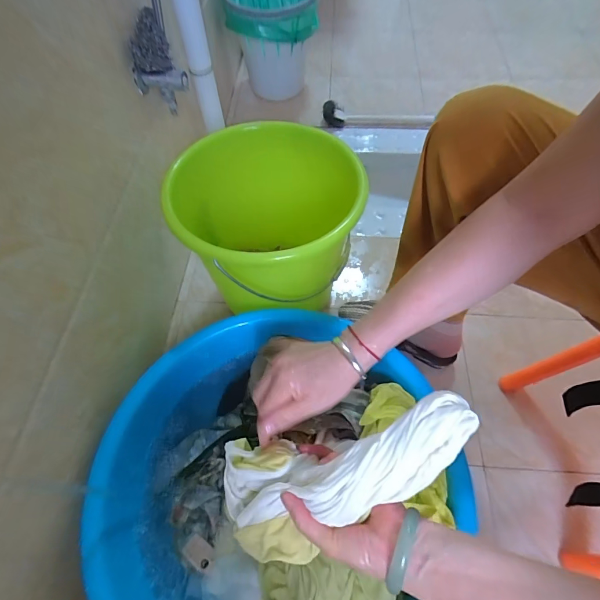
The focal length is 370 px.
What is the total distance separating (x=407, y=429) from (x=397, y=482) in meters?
0.04

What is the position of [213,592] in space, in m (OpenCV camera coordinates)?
(-0.118, 0.400, 0.500)

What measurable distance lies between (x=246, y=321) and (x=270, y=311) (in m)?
0.04

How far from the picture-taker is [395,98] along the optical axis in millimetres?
1212

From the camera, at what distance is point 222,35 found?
1033 millimetres

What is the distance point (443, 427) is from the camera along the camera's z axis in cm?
31.5

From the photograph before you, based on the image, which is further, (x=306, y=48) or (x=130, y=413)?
(x=306, y=48)

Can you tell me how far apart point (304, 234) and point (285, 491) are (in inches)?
20.91

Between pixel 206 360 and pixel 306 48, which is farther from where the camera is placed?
pixel 306 48

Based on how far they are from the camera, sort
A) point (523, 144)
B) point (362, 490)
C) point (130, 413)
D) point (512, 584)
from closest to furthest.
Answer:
1. point (512, 584)
2. point (362, 490)
3. point (523, 144)
4. point (130, 413)

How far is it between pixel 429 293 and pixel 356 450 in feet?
0.54

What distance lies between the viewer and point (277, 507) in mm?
358

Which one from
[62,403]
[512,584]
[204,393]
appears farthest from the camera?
[204,393]

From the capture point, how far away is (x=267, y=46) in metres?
0.99

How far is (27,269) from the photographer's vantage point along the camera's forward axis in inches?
16.03

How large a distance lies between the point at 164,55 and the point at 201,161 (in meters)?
0.18

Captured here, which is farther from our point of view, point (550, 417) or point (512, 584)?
point (550, 417)

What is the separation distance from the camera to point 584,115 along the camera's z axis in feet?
0.87

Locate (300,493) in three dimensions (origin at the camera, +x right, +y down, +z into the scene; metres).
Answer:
(0.001, 0.180, 0.340)

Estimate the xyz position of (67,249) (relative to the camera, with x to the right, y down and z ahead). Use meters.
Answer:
(-0.299, -0.065, 0.472)

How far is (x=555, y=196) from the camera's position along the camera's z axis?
0.30 metres

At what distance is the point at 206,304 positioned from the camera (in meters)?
0.81

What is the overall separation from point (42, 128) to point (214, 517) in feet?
1.79
